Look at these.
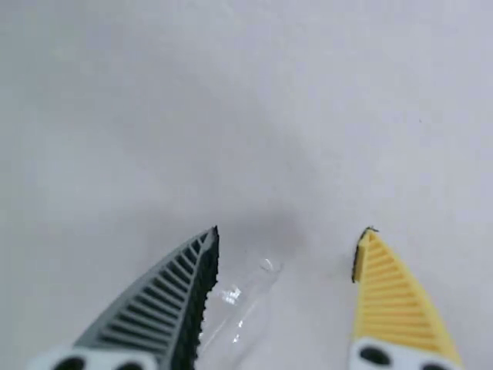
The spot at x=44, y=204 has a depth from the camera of 0.17 m.
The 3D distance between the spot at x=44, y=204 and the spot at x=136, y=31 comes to 0.09 m.
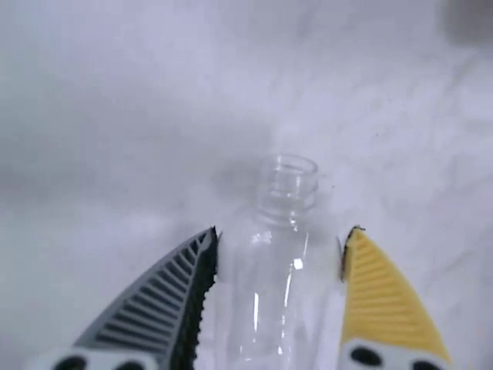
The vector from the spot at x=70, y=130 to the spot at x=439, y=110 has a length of 0.13 m.
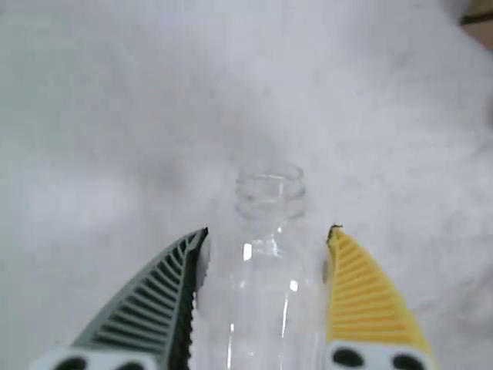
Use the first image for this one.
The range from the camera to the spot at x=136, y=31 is 0.14 m.
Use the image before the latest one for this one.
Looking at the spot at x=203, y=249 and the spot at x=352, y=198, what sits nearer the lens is the spot at x=203, y=249.
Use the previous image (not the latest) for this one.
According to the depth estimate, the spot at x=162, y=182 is 0.13 m from the camera.
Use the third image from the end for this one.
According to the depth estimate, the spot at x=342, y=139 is 0.14 m from the camera.
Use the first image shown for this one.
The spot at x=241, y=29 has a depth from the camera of 0.13 m.
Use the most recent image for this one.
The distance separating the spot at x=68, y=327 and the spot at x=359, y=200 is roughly 0.15 m.
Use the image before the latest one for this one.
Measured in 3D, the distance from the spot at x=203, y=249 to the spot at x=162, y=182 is 0.03 m.
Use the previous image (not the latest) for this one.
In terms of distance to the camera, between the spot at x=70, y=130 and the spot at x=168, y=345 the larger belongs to the spot at x=70, y=130.
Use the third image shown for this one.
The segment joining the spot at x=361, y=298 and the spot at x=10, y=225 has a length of 0.14 m.
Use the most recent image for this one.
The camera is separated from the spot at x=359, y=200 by 0.15 m.
